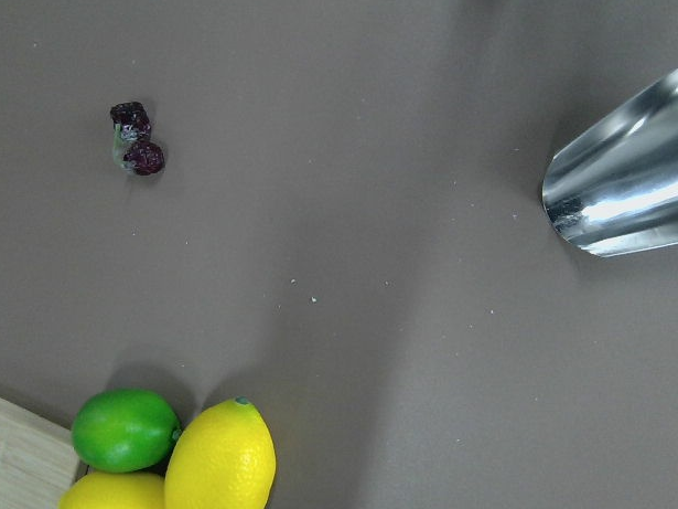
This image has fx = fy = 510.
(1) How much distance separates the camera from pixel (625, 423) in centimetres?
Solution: 31.4 cm
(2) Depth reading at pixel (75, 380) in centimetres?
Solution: 38.1 cm
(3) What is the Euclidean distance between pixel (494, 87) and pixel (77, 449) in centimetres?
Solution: 35.7 cm
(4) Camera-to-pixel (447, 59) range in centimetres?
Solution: 33.1 cm
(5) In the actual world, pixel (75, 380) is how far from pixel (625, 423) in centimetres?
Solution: 37.9 cm
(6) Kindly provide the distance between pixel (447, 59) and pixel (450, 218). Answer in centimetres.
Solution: 10.4 cm
